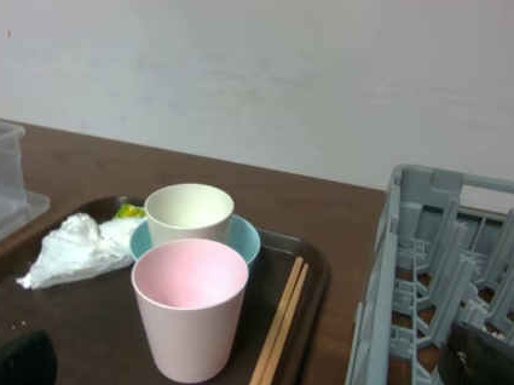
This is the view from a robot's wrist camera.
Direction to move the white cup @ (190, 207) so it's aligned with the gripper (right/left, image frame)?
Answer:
Right.
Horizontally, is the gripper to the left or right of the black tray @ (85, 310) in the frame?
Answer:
Right.
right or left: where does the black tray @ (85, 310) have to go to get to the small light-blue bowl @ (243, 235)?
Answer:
Right.
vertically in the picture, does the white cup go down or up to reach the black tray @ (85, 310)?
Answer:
Down.
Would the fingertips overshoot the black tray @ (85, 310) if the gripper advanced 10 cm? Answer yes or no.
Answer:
No.
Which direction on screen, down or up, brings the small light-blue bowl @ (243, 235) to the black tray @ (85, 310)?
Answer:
Down.
